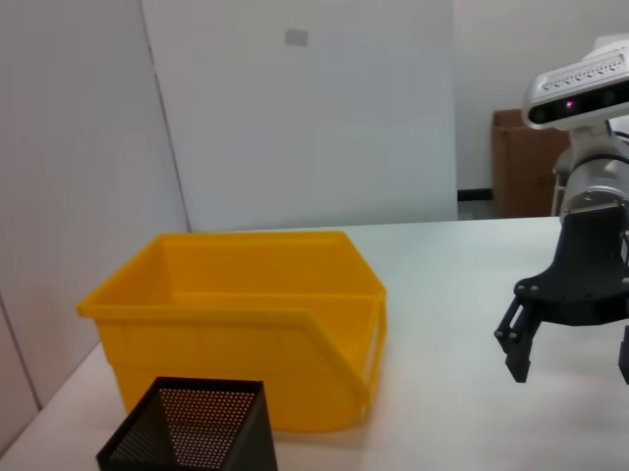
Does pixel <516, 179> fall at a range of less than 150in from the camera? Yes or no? yes
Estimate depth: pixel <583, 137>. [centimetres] 48.5cm
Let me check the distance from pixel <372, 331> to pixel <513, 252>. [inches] 12.0in
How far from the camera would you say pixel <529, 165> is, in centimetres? 212.0cm
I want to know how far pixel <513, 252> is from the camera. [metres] 0.724m
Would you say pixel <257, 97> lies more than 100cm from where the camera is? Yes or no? no
